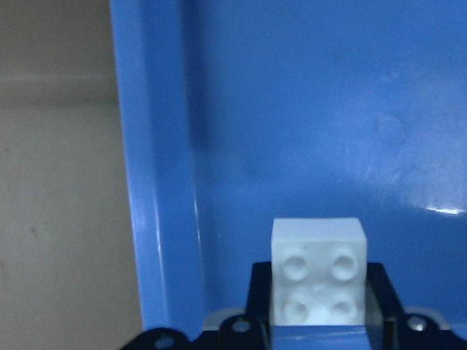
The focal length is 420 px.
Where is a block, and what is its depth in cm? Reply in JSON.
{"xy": [319, 254], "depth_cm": 14.5}
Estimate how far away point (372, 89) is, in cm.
21.5
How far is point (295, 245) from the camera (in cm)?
14.5
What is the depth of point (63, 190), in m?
0.220
